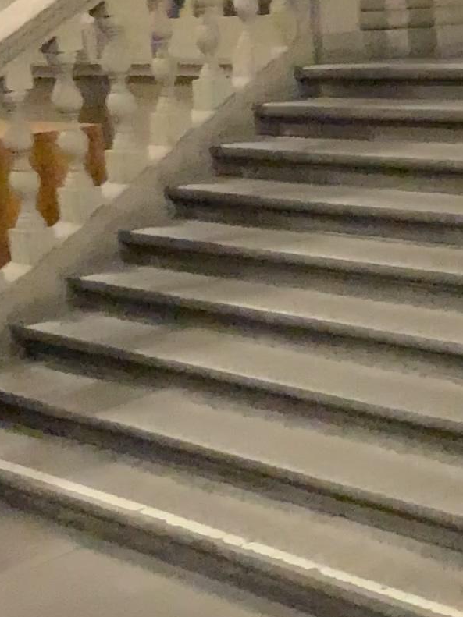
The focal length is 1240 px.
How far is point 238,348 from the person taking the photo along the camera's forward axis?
4443 mm

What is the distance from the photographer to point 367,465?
148 inches

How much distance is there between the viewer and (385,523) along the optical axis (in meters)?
3.68

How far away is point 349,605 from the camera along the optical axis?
3360 mm

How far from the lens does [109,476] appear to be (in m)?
4.17

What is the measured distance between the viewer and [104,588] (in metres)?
3.71

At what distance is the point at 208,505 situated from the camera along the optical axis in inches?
152
